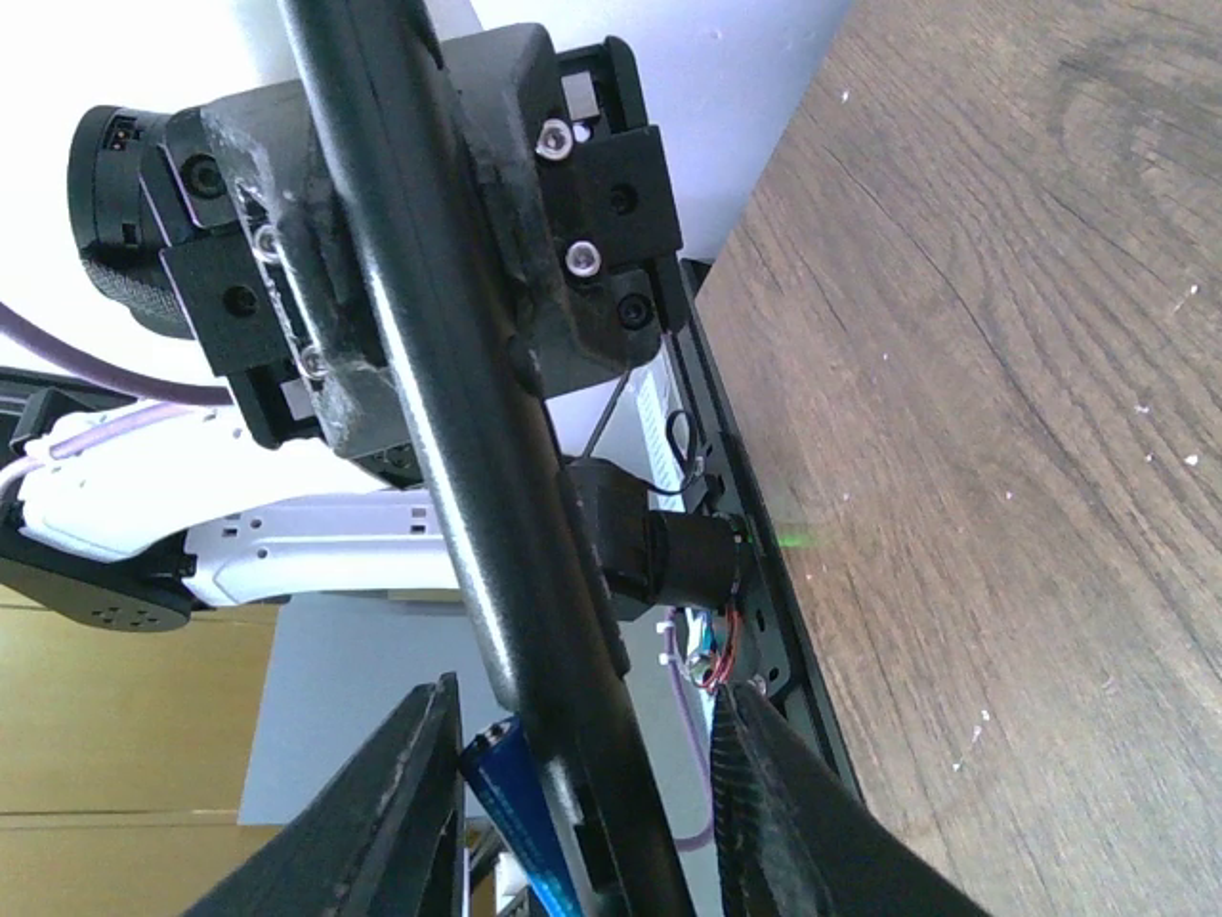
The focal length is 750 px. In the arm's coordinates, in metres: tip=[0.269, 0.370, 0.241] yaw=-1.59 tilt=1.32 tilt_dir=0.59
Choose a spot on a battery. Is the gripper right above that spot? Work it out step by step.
Battery: pixel (510, 788)
Spot straight below the gripper: right of the image
Error right in the image ≈ 0.007 m (measured parallel to the ground, though from here the point appears left of the landing spot)
Error up in the image ≈ -0.008 m
Image right, in the arm's axes = (cos(yaw), sin(yaw)) = (cos(-1.59), sin(-1.59)) = (-0.019, -1.000)
Image up, in the arm's axes = (-sin(yaw), cos(yaw)) = (1.000, -0.019)
Move = error right * image right + error up * image up = 0.007 * (-0.019, -1.000) + (-0.008) * (1.000, -0.019) = (-0.008, -0.007) m
New position = tip + move = (0.269, 0.370) + (-0.008, -0.007) = (0.261, 0.363) m
Length of the move = sqrt((-0.008)^2 + (-0.007)^2) = 0.011 m
Lined up (within 0.02 m)? 0.011 < 0.02, so yes
